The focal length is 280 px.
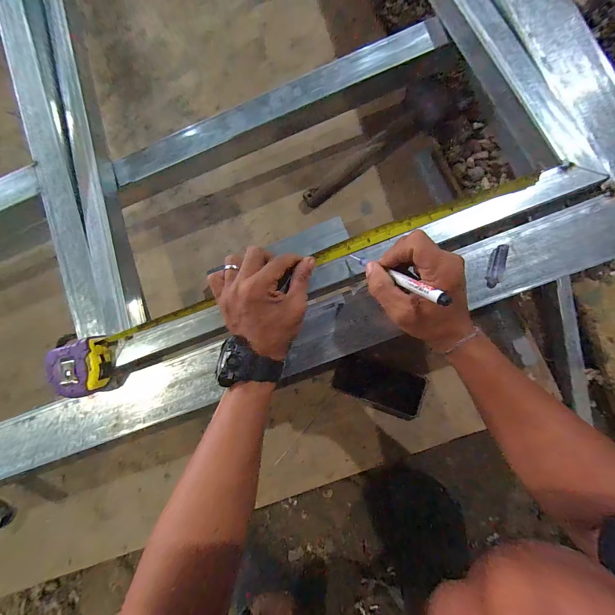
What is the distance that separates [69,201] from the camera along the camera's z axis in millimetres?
408

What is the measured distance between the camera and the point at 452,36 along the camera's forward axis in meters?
0.40

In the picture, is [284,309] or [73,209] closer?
[284,309]

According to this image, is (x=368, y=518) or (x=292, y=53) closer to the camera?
(x=368, y=518)

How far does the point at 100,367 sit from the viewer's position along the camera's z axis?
1.144ft

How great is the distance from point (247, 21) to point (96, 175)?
518 mm

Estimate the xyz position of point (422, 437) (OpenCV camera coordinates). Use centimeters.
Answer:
(20.4, 23.1, 48.8)

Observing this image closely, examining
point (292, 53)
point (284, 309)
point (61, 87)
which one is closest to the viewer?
point (284, 309)

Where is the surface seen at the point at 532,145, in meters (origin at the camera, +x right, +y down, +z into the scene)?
(0.285, -0.205, 0.349)

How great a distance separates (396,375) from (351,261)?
272 millimetres

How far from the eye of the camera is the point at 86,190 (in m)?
0.41

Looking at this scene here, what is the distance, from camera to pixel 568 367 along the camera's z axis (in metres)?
0.48

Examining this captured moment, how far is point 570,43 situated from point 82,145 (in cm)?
68.2

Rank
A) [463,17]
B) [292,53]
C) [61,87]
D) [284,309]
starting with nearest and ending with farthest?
[284,309] → [463,17] → [61,87] → [292,53]

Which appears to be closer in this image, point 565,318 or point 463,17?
point 463,17

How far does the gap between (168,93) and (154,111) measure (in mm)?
53

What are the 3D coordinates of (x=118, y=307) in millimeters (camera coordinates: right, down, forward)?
(-251, 0, 365)

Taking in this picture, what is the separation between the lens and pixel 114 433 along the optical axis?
36.6 cm

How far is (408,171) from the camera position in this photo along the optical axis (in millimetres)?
537

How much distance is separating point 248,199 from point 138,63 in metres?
0.42

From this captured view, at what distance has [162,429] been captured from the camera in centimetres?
54.9

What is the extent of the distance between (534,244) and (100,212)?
57.4cm

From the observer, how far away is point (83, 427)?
0.37 metres
